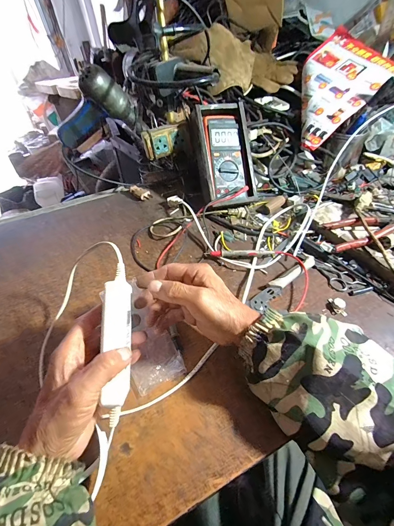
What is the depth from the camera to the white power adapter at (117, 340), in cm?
28.9
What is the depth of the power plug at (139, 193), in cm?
63.5
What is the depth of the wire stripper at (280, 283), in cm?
43.6
